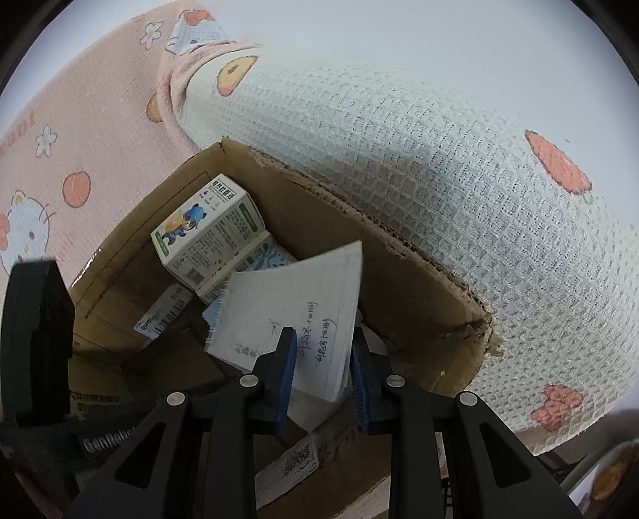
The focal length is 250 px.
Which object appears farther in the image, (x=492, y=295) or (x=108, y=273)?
(x=108, y=273)

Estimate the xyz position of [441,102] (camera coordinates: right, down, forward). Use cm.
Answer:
(6.5, -8.7, 9.7)

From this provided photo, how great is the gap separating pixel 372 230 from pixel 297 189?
5.8cm

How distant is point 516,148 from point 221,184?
210 millimetres

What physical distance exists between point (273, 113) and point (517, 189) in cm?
16.9

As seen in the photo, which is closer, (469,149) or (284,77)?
(469,149)

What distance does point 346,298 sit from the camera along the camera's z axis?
117 millimetres

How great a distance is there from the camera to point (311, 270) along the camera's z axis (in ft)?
0.465

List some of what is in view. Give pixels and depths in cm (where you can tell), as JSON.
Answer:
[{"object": "pink cartoon cloth", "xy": [80, 120]}, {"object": "white lined spiral notepad", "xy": [288, 304]}, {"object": "brown cardboard box", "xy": [399, 288], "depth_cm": 13.5}, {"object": "white waffle blanket", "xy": [399, 160], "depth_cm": 11.8}]

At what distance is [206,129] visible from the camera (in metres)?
0.246

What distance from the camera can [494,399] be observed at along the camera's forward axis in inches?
5.54

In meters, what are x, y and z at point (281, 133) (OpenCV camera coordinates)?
(-0.029, -0.100, 0.164)

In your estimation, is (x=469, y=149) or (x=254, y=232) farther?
(x=254, y=232)

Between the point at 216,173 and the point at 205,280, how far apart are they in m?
0.098

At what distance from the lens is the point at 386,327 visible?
0.569ft

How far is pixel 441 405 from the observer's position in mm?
67

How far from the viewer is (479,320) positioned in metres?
0.097

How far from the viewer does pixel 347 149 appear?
137 mm
